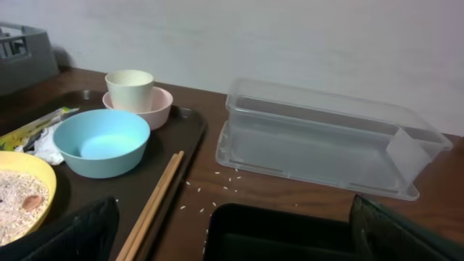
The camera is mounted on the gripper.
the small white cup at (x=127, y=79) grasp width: 65 mm
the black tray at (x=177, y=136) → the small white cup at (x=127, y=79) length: 132 mm
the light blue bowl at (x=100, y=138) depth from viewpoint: 359 mm
